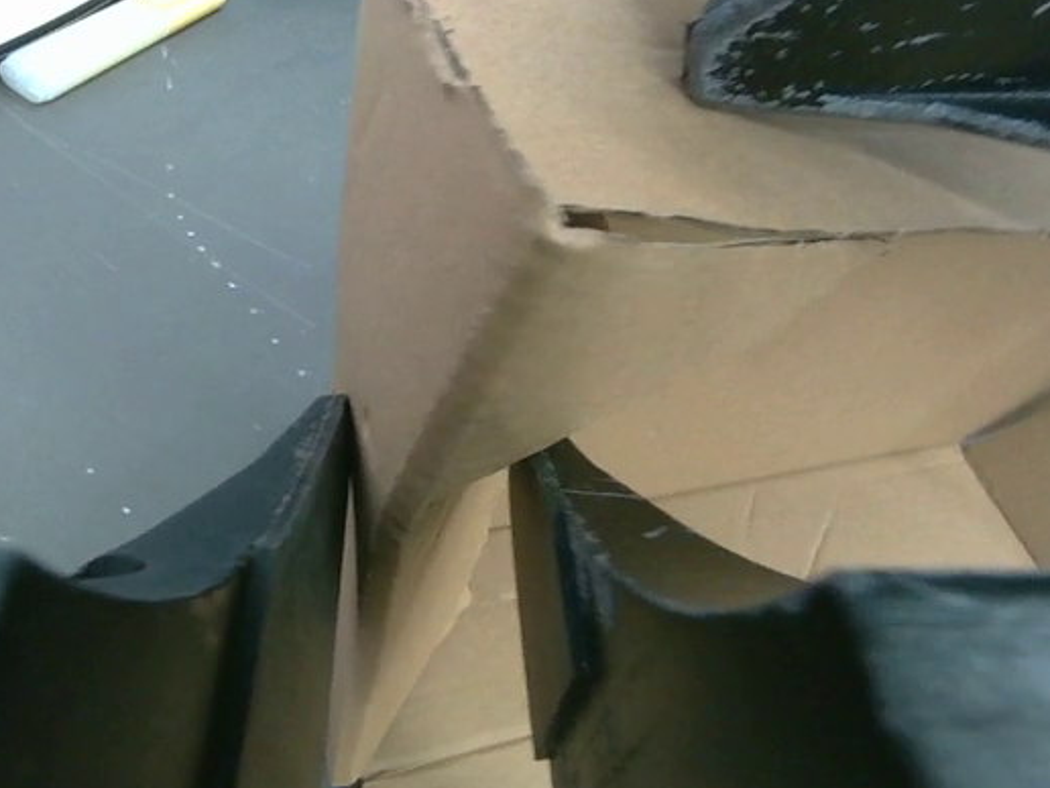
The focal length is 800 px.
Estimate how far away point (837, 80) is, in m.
0.091
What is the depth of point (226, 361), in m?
0.267
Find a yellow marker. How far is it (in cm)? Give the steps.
Location: (76, 53)
Endpoints: (102, 10), (126, 58)
Apparent size = sqrt((126 - 102)^2 + (58 - 10)^2) = 54 px
Real size ≈ 2.3 cm
Depth = focal length * real size / apparent size = 800 * 2.3 / 54 = 34.1 cm
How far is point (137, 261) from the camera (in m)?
0.282
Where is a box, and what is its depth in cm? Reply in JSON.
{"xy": [731, 261], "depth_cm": 8.3}
